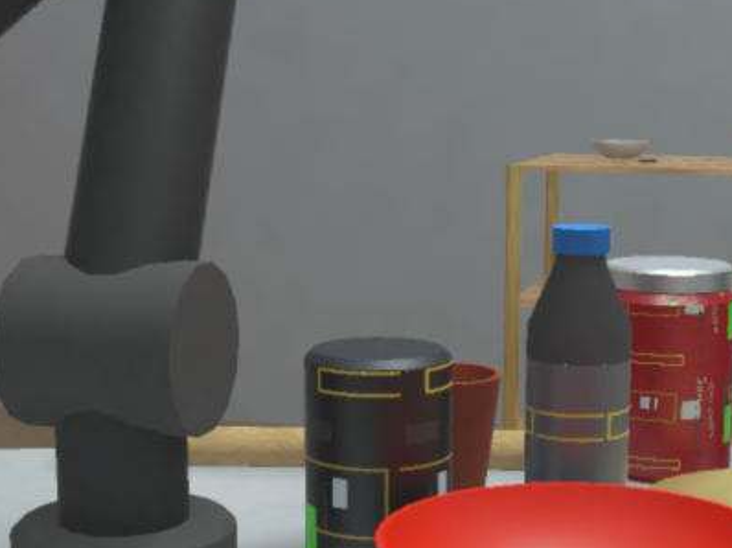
[INFO] viewer distance to the jar located at (679, 363) (centimeters): 88.1
[INFO] true distance the jar located at (679, 363) to the bottle located at (578, 366) (centimeters): 15.5
[INFO] the spot at (83, 217) ↔ the spot at (118, 78) distance (centimeters): 6.8
[INFO] 3D dist the spot at (138, 320) to the spot at (709, 480) (centimeters): 36.4
[INFO] Euclidean the spot at (563, 365)–the spot at (620, 322) (centimeters): 3.7
[INFO] sensor-to-bottle located at (578, 366) distance (centimeters): 74.9
